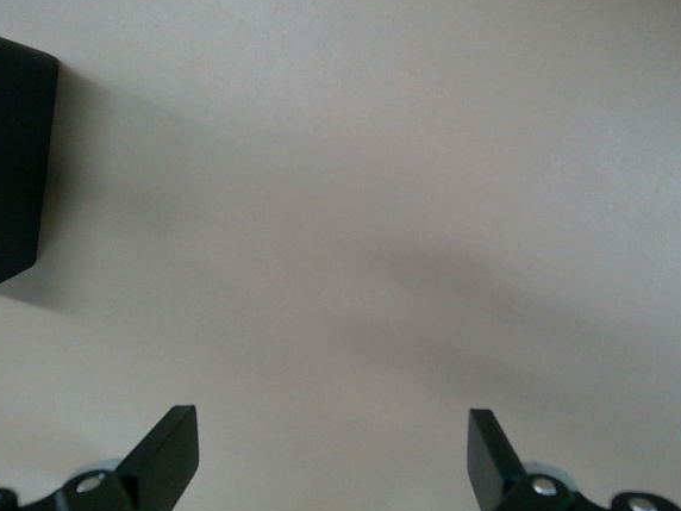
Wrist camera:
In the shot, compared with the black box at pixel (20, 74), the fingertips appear lower.
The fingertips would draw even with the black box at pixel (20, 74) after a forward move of 0.254 m.
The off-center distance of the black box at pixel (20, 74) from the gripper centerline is 0.286 m left.
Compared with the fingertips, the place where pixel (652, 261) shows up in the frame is higher.
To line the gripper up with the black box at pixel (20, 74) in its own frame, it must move 0.185 m up.
